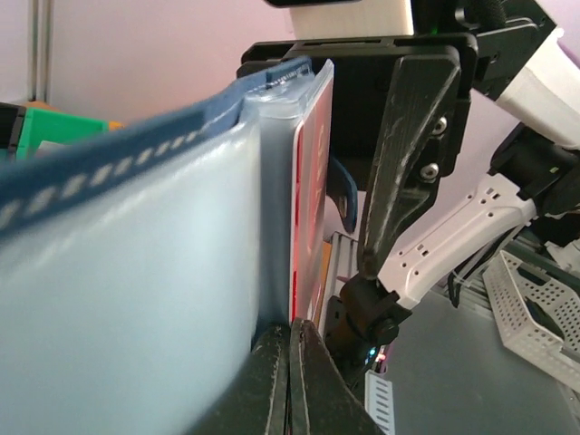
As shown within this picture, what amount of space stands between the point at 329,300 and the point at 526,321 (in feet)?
1.290

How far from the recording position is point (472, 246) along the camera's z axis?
0.422 meters

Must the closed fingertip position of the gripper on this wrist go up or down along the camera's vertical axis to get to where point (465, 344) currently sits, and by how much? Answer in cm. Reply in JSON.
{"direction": "down", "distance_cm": 21.3}

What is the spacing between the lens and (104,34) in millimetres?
687

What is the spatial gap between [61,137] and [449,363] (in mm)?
778

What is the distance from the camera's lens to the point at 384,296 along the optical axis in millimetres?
450

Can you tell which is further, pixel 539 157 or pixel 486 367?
pixel 486 367

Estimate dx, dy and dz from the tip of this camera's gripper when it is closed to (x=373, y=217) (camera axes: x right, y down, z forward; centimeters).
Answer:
(2.5, -3.3, 1.0)

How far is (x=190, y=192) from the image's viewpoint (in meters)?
0.068

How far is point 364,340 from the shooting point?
48.0 cm

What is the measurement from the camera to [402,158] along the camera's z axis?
0.367 ft

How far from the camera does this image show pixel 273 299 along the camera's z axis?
0.097 m

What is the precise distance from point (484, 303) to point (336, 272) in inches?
15.27

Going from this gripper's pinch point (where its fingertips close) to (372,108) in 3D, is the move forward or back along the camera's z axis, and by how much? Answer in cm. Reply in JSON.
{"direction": "forward", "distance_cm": 5.6}

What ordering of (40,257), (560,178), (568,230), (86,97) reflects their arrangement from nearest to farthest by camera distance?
(40,257)
(560,178)
(86,97)
(568,230)

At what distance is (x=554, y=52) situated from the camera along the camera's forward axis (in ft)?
0.824

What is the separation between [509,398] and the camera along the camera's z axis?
0.604 meters

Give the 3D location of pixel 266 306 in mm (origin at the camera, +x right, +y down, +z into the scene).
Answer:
(-6, 25, 97)

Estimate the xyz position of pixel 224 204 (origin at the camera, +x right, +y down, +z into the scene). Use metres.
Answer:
(-0.014, -0.002, 0.077)

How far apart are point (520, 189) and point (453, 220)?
0.258 feet

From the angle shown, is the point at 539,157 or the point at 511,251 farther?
the point at 511,251

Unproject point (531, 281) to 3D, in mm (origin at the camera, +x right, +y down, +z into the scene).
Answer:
(628, 171, 903)

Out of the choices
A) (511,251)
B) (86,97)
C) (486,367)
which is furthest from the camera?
(511,251)

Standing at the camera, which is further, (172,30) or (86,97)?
(86,97)

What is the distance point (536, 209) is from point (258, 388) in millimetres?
446

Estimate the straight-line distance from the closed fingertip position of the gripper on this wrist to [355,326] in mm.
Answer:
413

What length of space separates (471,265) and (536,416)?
0.284 metres
